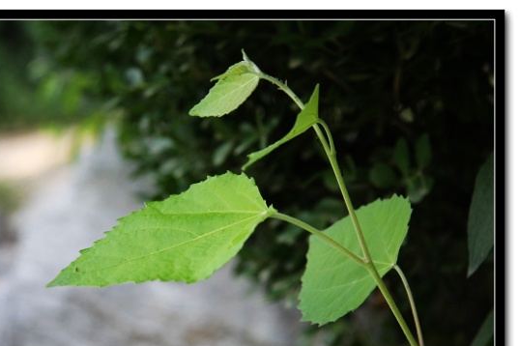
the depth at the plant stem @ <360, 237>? 42.2 centimetres
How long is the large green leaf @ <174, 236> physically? 8.5 centimetres
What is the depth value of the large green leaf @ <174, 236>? 41.2 centimetres
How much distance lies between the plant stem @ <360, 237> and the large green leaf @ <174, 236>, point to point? 7.2 centimetres
